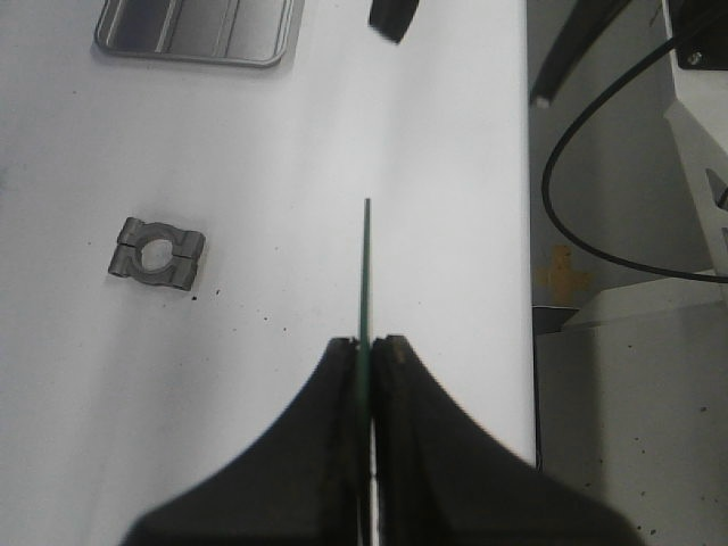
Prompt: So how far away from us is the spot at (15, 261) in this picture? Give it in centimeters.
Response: 36.7

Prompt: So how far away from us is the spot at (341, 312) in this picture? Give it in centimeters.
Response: 35.2

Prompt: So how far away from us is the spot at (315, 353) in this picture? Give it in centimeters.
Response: 34.2

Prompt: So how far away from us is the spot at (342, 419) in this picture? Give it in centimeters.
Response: 8.9

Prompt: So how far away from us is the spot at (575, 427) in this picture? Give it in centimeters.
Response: 77.2

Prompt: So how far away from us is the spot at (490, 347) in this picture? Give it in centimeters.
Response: 34.2

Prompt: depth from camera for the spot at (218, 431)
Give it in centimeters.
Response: 32.7

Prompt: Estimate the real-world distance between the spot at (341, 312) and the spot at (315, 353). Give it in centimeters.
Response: 3.0

